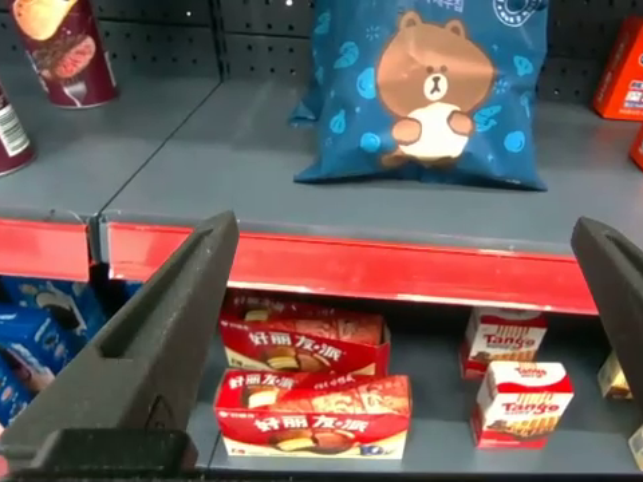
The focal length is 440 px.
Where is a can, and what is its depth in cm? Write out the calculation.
Pixel: (55, 22)
Endpoints: (30, 60), (99, 38)
Span in pixels = √((99 - 30)² + (60 - 38)²) = 72 px
Actual span ≈ 6.6 cm
Depth = focal length · actual span / span in pixels = 440 · 6.6 / 72 = 40.3 cm
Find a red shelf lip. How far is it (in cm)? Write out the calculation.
Pixel: (2, 247)
Endpoints: (17, 275), (22, 220)
Span in pixels = √((22 - 17)² + (275 - 220)²) = 55 px
Actual span ≈ 4.1 cm
Depth = focal length · actual span / span in pixels = 440 · 4.1 / 55 = 32.8 cm
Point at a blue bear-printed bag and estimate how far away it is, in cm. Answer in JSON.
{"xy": [419, 99], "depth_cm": 31.4}
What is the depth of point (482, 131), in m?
0.327
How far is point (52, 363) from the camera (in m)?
0.599
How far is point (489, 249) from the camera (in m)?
0.308
